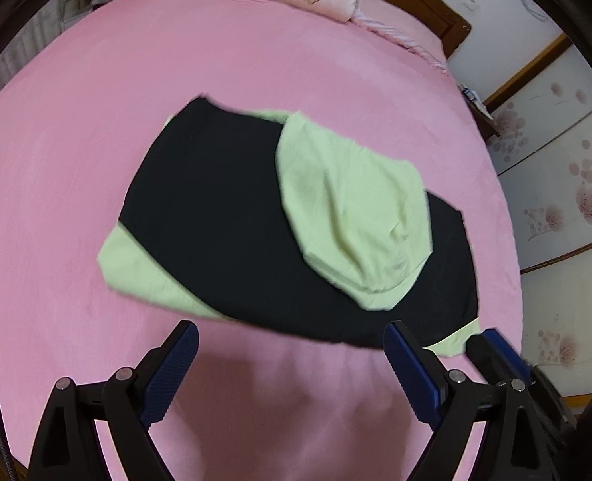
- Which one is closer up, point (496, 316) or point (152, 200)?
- point (152, 200)
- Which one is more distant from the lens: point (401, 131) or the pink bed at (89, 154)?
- point (401, 131)
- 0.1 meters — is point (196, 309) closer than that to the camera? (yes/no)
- no
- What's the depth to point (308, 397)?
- 0.245 meters
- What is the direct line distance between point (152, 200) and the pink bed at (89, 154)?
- 0.158 meters
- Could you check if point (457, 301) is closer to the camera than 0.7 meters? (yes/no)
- yes
